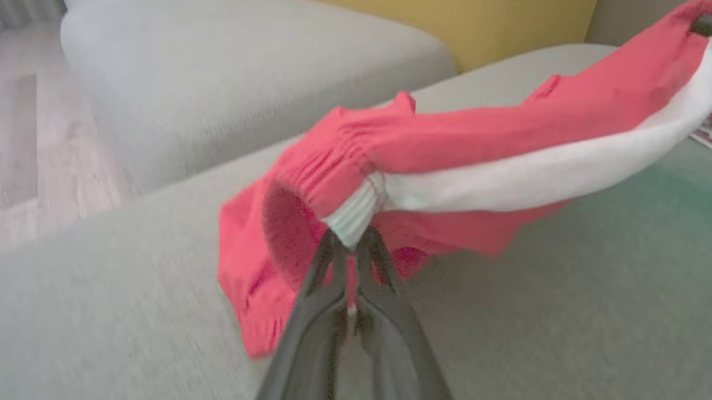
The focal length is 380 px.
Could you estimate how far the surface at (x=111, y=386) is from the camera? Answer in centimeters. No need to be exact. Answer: 17 centimeters, roughly.
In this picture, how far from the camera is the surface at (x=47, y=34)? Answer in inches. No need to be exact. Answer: 90 inches or so.
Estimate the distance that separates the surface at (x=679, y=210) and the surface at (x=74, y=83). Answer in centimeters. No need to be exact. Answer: Approximately 200 centimeters.
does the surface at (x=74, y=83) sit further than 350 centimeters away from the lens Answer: No.
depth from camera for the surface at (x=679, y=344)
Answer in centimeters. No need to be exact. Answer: Roughly 18 centimeters.
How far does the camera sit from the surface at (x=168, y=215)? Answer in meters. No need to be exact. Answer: About 0.28 meters from the camera.
